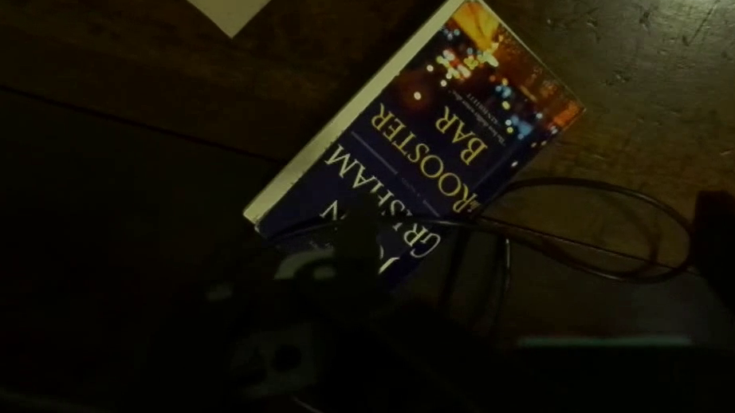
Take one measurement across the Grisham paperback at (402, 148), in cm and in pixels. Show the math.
Actual size ≈ 9.9 cm
Opposite edges: (353, 97), (468, 217)
Apparent size = √((468 - 353)² + (217 - 97)²) = 166 px
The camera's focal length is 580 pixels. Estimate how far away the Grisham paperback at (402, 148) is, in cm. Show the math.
Distance from the camera = focal length · actual size / apparent size = 580 · 9.9 / 166 = 34.6 cm
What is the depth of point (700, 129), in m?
0.385
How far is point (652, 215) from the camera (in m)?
0.400
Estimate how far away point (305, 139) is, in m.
0.373
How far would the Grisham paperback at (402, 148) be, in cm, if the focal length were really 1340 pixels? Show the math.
Distance from the camera = focal length · actual size / apparent size = 1340 · 9.9 / 166 = 79.9 cm
